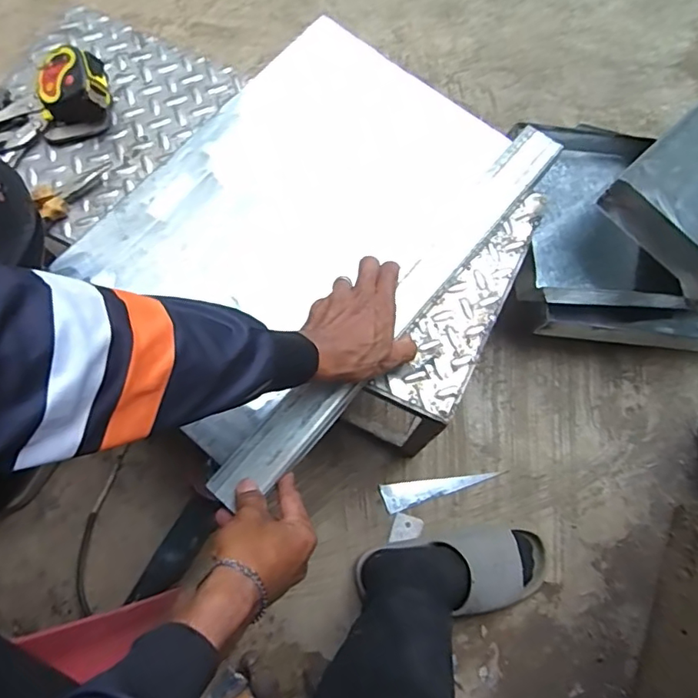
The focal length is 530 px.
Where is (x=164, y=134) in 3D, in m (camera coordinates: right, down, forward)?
(-0.225, -0.262, 0.651)

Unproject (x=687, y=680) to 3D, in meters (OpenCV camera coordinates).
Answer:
(0.403, 0.395, 0.634)

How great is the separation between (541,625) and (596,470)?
0.791 feet

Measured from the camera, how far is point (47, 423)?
10.85 inches

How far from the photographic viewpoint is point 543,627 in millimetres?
757

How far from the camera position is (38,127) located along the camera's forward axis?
2.084ft

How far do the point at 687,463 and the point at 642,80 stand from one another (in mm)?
755

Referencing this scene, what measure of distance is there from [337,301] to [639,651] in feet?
2.169

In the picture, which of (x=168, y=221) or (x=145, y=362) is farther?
(x=168, y=221)

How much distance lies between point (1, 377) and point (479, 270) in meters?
0.470

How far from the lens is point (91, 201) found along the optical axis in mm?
622

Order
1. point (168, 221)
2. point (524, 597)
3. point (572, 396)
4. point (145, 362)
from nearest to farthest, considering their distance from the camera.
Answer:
1. point (145, 362)
2. point (168, 221)
3. point (524, 597)
4. point (572, 396)

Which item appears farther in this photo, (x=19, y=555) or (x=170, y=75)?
(x=19, y=555)

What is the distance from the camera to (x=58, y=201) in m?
0.606

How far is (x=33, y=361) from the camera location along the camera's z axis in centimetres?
26.2

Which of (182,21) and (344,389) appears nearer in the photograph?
(344,389)

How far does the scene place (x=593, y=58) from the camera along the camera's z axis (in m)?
1.081

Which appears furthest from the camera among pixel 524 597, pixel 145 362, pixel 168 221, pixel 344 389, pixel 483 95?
pixel 483 95

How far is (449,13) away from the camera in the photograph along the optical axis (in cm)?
110.8

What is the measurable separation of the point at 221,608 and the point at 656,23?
133.6 centimetres

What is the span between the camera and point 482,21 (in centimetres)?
110.6

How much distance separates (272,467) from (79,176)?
414mm

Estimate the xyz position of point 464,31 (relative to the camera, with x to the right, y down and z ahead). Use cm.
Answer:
(23.9, -65.6, 109.7)
